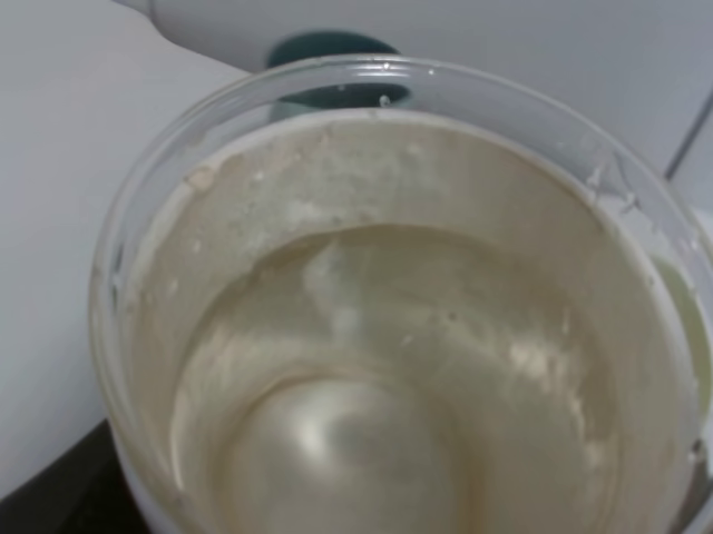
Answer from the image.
[request] What's the depth of point (10, 277) in this frame?
A: 353 millimeters B: 224 millimeters
[reply] A
[request] Could you check which is nearer to the camera, point (236, 43) or point (603, 50)?
A: point (603, 50) B: point (236, 43)
[reply] A
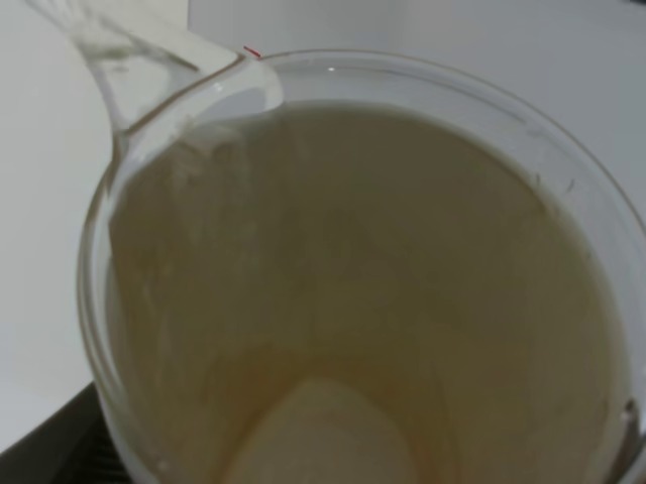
[request] What's the depth of point (12, 299) in this frame?
A: 208 millimeters B: 300 millimeters C: 99 millimeters D: 144 millimeters
[reply] B
[request] Could you check which is nearer to the camera, point (9, 208) or point (13, 452)?
A: point (9, 208) B: point (13, 452)
[reply] B
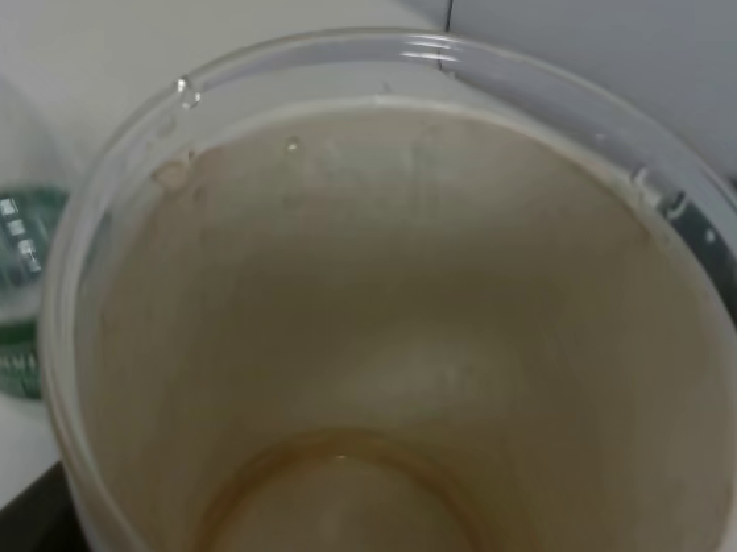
[request] What's the depth of point (702, 111) in this frame?
A: 585 millimeters B: 859 millimeters C: 398 millimeters
[reply] C
[request] Could you check which is nearer to the camera, point (383, 12) or point (542, 7)?
A: point (383, 12) B: point (542, 7)
[reply] B
